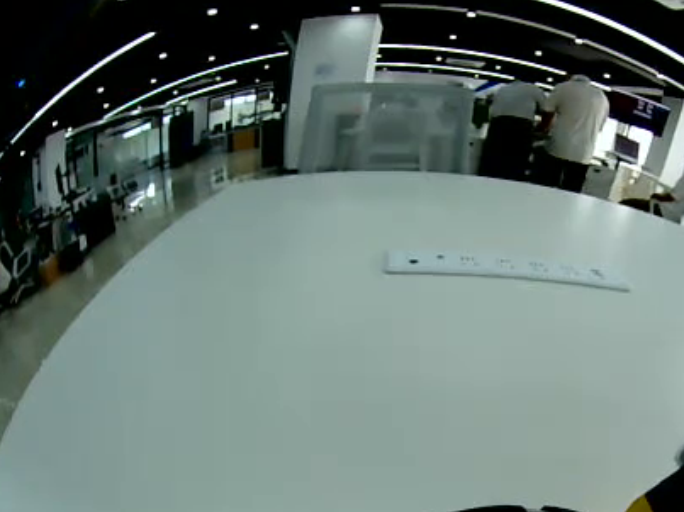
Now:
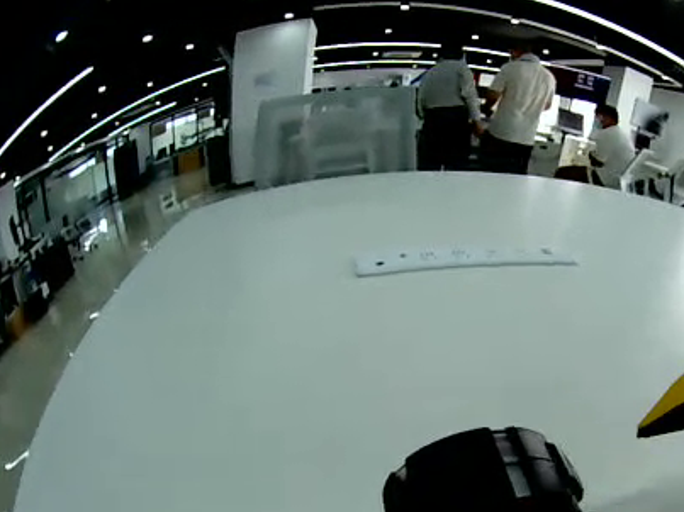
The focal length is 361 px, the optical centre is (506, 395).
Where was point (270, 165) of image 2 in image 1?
[320, 153]
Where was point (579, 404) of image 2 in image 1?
[613, 446]
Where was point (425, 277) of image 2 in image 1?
[460, 282]
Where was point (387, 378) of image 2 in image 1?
[400, 388]
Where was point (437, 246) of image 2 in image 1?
[477, 252]
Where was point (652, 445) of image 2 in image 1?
out of view
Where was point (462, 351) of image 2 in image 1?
[489, 369]
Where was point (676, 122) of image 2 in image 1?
out of view
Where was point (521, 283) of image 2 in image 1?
[563, 303]
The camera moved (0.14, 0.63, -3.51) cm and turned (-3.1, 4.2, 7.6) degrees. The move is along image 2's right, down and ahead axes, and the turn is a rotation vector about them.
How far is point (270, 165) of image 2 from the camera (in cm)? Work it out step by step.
In image 1: (320, 153)
Lens distortion: too large to triangulate
Depth: about 69.6 cm
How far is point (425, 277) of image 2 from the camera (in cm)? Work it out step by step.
In image 1: (460, 282)
Lens distortion: too large to triangulate
Depth: about 37.0 cm
